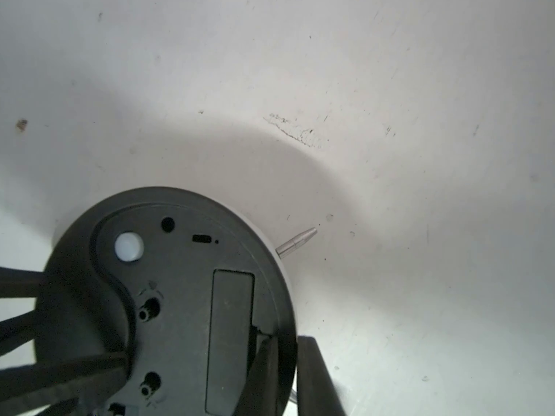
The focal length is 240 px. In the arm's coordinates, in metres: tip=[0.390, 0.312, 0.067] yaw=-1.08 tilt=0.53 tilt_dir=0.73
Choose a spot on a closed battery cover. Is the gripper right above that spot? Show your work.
Closed battery cover: at (230, 338)
Where the gripper would land: (276, 298)
Offset right in the image ≈ -0.014 m
Offset up in the image ≈ -0.001 m
Image right, in the arm's axes = (cos(yaw), sin(yaw)) = (cos(-1.08), sin(-1.08)) = (0.471, -0.882)
Image up, in the arm's axes = (-sin(yaw), cos(yaw)) = (0.882, 0.471)
Move = offset right × image right + offset up × image up = -0.014 × (0.471, -0.882) + (-0.001) × (0.882, 0.471) = (-0.007, 0.012) m
Target = tip + move = (0.390, 0.312) + (-0.007, 0.012) = (0.383, 0.324) m
Length of the move = √((-0.007)² + 0.012²) = 0.014 m
Lined up (within 0.02 m)? 0.014 < 0.02, so yes
